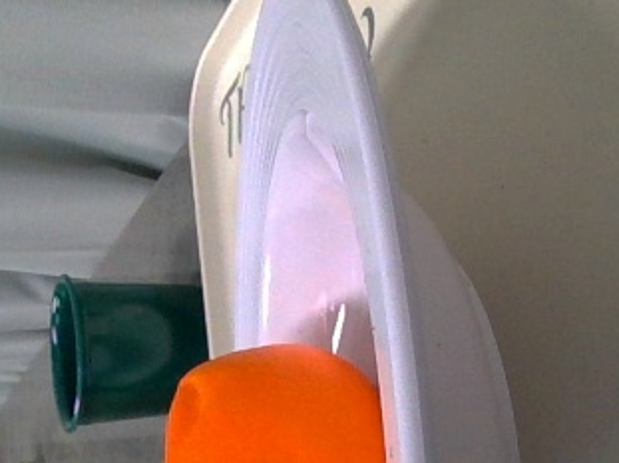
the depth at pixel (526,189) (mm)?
Approximately 183 mm.
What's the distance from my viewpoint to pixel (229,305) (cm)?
Somewhere near 34.6 cm.
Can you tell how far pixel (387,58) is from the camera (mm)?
About 238 mm.
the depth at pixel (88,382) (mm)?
It's about 350 mm away.
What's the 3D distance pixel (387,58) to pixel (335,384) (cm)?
The distance is about 11.2 cm.
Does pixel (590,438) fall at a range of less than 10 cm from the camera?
No
